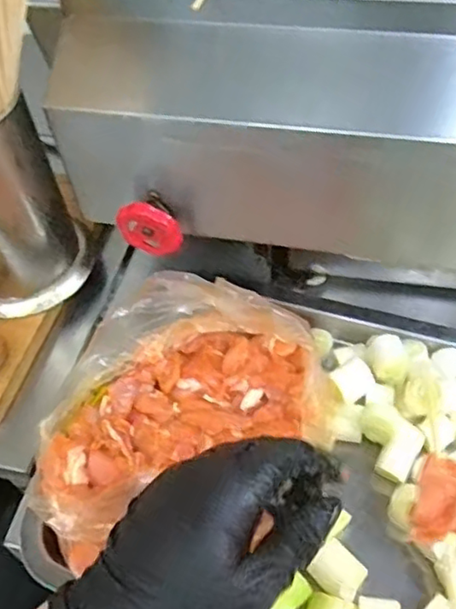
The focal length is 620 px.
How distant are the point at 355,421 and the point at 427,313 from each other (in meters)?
0.143

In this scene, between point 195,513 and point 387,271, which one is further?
point 387,271

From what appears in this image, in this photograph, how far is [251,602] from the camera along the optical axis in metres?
0.276

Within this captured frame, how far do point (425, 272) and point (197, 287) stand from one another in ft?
0.652

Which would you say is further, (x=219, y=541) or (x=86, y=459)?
(x=86, y=459)

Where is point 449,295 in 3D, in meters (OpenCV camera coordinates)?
(0.184, -0.007, 0.515)

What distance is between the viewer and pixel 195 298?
439 mm

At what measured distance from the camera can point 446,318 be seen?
1.682ft

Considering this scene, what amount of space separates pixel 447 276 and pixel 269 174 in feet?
0.557

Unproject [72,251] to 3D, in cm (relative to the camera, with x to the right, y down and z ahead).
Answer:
(-12.8, -4.3, 51.4)

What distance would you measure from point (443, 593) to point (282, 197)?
0.294 m

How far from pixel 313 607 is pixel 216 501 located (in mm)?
120

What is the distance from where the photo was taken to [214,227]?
475mm

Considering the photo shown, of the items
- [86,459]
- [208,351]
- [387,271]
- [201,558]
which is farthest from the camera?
[387,271]

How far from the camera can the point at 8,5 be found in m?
0.335

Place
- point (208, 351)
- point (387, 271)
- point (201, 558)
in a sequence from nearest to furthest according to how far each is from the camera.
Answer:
point (201, 558)
point (208, 351)
point (387, 271)

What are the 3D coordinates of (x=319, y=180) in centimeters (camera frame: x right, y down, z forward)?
(7.3, -9.8, 49.3)

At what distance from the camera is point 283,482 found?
308 millimetres

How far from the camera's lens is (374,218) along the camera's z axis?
1.662 feet

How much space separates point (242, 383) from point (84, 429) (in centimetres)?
11.4

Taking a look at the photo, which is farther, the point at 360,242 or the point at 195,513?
the point at 360,242

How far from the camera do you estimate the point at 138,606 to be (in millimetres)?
269

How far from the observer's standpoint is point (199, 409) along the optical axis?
44.2 centimetres
